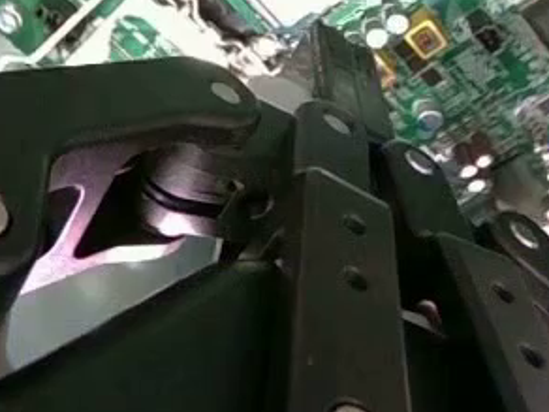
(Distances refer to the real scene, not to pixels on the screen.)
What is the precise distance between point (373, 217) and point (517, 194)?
6.41 inches

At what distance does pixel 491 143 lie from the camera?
247 millimetres

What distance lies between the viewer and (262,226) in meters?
0.104

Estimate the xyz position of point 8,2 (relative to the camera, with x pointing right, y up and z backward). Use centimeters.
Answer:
(-8.0, 6.1, -21.8)

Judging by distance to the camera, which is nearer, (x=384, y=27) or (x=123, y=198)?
(x=123, y=198)

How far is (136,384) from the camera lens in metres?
0.068

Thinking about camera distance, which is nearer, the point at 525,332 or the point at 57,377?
the point at 57,377

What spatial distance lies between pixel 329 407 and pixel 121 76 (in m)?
0.058

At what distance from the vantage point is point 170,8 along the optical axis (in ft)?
0.702

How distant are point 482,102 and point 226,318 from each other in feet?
0.587

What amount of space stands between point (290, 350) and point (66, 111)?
1.67 inches

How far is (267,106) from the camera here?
127mm

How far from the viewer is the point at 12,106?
8.7cm

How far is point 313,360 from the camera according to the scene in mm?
70

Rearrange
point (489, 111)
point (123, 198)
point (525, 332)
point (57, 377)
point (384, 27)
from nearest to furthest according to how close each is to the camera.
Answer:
point (57, 377)
point (525, 332)
point (123, 198)
point (384, 27)
point (489, 111)

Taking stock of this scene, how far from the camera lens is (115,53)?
0.229 meters

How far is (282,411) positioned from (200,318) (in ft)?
0.053

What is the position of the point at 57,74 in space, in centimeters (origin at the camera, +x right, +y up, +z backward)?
(-2.9, 1.7, -9.6)

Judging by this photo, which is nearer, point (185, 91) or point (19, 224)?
point (19, 224)

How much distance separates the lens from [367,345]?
76 millimetres

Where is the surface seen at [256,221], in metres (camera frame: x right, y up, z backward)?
(-0.003, -0.002, -0.109)

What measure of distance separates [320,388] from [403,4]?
0.169 meters

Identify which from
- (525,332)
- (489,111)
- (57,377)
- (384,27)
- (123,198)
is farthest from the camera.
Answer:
(489,111)
